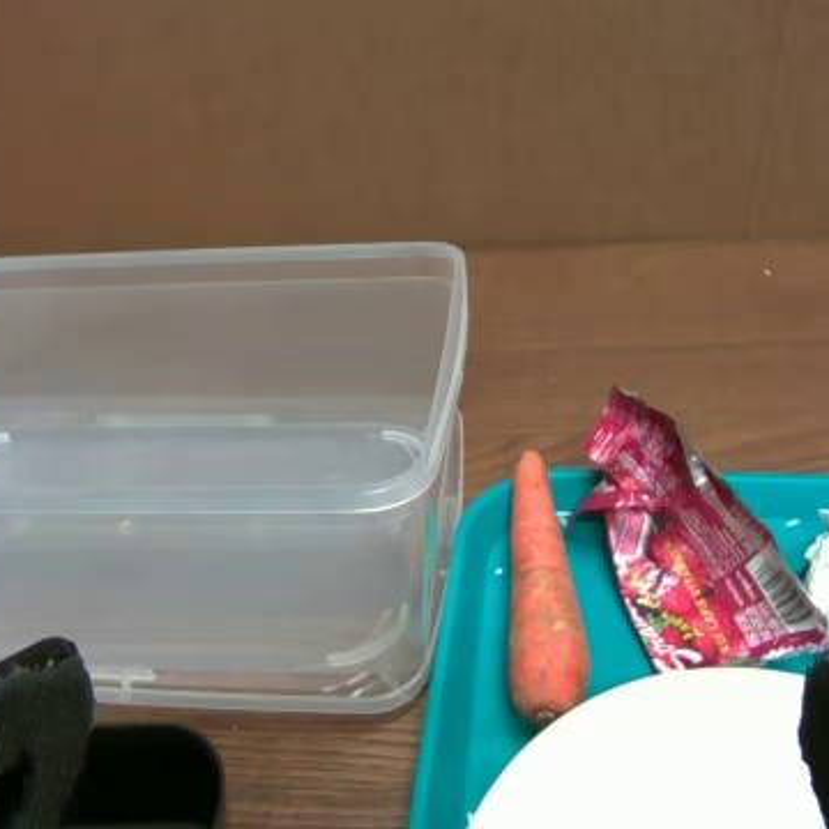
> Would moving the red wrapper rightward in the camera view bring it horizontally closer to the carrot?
no
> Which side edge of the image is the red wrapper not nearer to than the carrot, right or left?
left
